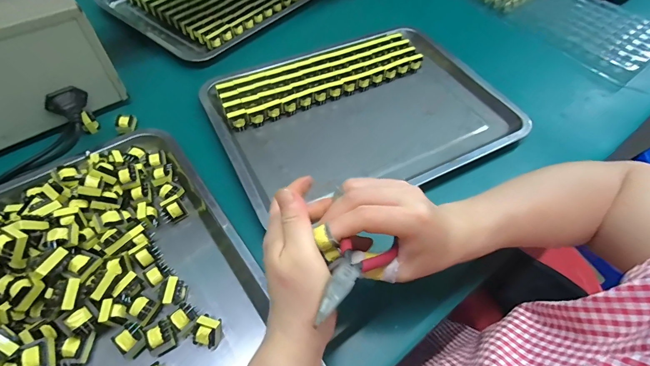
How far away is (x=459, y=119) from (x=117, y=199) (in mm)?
453

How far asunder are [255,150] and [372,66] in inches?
9.02

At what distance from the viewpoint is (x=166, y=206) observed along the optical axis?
343mm

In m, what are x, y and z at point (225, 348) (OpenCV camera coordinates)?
(-0.089, 0.148, 0.291)

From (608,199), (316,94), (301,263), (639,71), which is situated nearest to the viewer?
(301,263)

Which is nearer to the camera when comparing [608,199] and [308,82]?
[608,199]

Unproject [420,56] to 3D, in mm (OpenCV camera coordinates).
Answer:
(151, -200, 515)

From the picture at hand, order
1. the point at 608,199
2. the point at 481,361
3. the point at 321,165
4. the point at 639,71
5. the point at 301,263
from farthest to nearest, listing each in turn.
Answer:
the point at 639,71 > the point at 321,165 > the point at 608,199 > the point at 481,361 > the point at 301,263

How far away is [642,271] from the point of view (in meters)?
0.220

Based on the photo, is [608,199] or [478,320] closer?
[608,199]

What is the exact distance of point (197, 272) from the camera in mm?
328

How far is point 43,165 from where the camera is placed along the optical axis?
38.8 cm

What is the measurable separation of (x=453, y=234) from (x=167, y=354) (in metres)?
0.260

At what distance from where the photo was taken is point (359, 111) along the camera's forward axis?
0.484m

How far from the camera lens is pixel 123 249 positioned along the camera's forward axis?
31.0 centimetres

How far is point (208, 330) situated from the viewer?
0.903ft

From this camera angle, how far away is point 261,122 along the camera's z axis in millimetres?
445

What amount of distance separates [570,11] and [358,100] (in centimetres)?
48.0

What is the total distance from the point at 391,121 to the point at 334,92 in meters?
0.093

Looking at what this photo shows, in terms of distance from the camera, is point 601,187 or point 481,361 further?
point 601,187

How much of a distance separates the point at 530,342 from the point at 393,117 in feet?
1.071

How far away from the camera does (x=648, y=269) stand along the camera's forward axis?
0.710ft

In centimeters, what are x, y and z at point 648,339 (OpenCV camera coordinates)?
(17.9, 8.7, 18.0)
